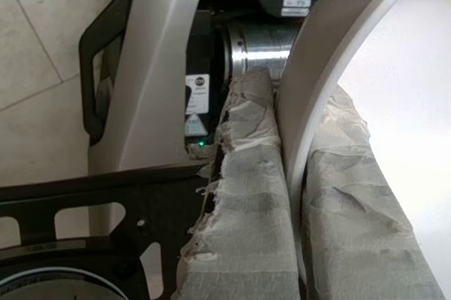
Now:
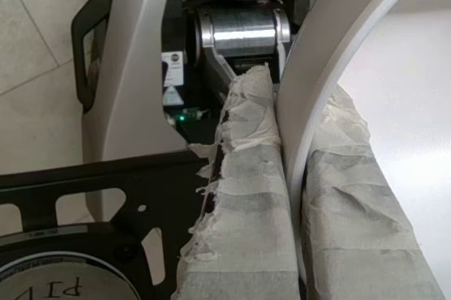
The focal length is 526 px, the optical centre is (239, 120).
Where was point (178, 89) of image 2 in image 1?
[201, 118]
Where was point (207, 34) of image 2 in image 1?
[238, 53]
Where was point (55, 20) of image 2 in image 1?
[60, 30]
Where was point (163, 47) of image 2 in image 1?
[187, 69]
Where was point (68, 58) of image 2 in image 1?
[74, 73]
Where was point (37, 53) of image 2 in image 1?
[38, 66]
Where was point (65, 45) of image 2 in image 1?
[70, 57]
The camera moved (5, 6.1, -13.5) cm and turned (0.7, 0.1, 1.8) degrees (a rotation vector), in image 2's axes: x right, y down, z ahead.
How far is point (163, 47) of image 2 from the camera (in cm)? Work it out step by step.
In image 1: (187, 69)
Lens distortion: small
Without the rotation = (187, 69) rotated by (-0.7, -0.1, -1.8) degrees = (185, 77)
Parallax in y = 77 - 47 = 30 px
Pixels from centre = 77 - 120 = -43 px
Depth = (focal length * move down - pixels from centre * move ahead) / parallax = (526 * 6.1 - (-43) * (-13.5)) / 30 = (3208.6 - 580.5) / 30 = 2628.1 / 30 = 87.6 cm
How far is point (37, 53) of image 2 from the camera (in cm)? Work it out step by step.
In image 1: (38, 66)
Lens distortion: small
Without the rotation = (38, 66) rotated by (-0.7, -0.1, -1.8) degrees = (36, 79)
Parallax in y = 79 - 53 = 26 px
Pixels from centre = 79 - 120 = -41 px
Depth = (focal length * move down - pixels from centre * move ahead) / parallax = (526 * 6.1 - (-41) * (-13.5)) / 26 = (3208.6 - 553.5) / 26 = 2655.1 / 26 = 102.1 cm
